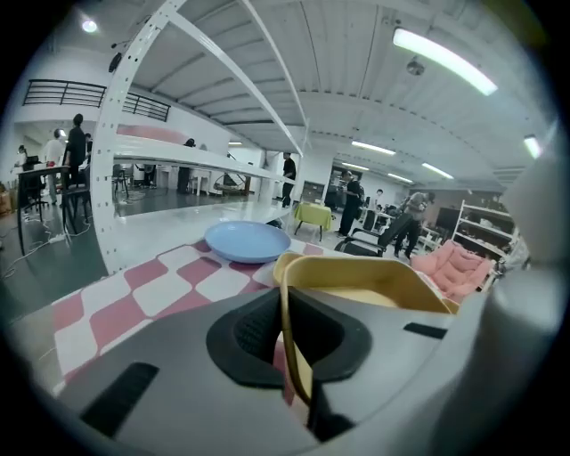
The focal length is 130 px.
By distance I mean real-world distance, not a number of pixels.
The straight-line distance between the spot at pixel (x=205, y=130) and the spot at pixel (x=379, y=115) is 440 cm.
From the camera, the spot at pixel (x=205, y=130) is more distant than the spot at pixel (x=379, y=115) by 107 cm.
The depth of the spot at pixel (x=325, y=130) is 357 cm.
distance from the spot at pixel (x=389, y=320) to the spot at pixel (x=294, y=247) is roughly 39 cm
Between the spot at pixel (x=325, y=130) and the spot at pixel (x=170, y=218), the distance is 452 cm.
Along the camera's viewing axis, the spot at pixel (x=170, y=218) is 68 cm out.
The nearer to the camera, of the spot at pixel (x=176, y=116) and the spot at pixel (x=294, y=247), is the spot at pixel (x=294, y=247).
